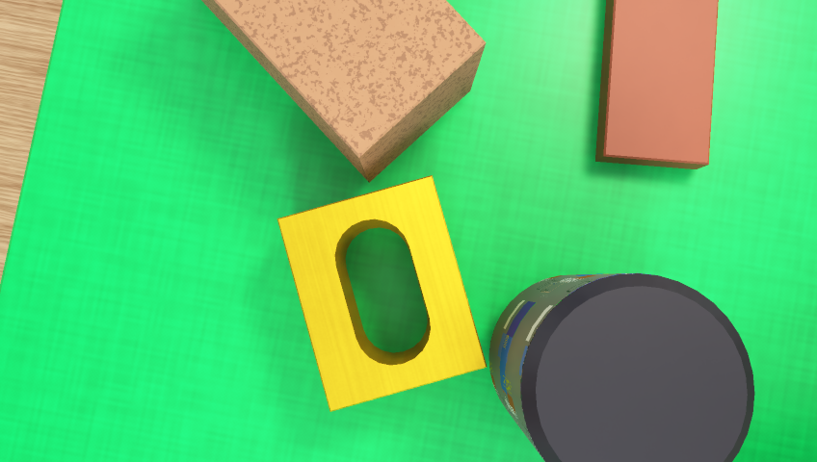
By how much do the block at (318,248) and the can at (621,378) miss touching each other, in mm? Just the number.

5

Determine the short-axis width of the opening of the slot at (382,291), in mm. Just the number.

29

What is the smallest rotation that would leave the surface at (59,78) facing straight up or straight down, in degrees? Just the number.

0

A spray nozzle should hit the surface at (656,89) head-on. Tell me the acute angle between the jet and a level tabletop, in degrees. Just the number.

90

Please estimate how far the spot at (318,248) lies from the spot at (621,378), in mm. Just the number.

124

